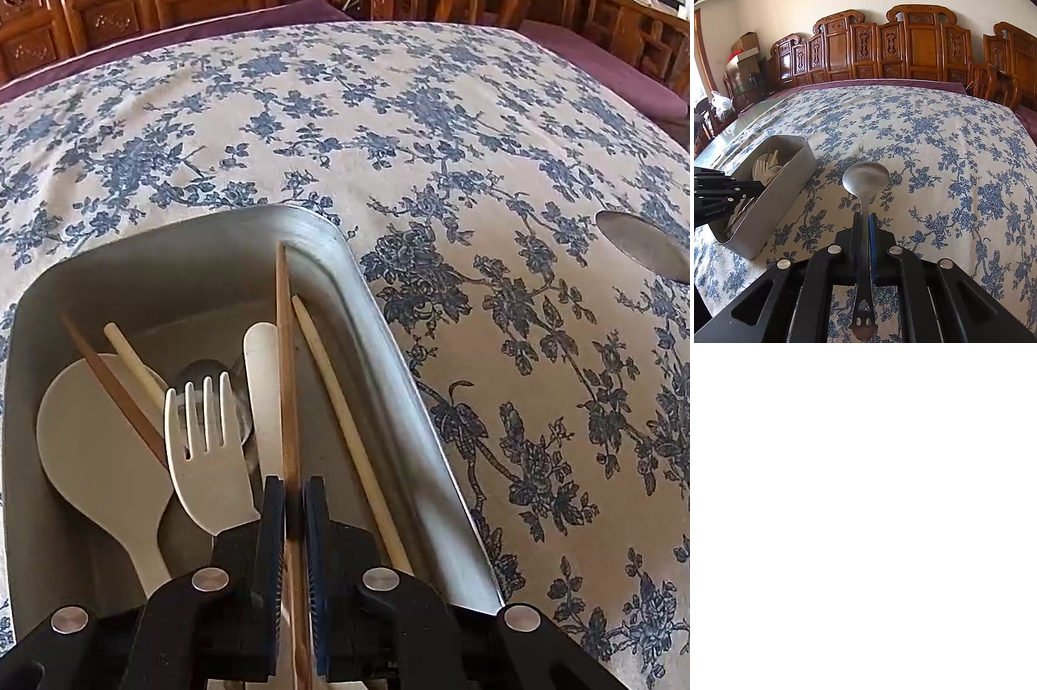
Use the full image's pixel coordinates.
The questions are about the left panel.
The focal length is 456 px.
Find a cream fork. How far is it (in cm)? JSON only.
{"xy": [212, 486], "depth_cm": 13.4}
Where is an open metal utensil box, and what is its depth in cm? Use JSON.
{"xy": [364, 301], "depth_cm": 14.5}
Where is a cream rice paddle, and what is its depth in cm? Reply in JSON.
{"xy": [95, 452], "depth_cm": 14.3}
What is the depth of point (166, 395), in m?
0.14
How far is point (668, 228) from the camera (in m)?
0.24
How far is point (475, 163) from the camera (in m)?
0.27
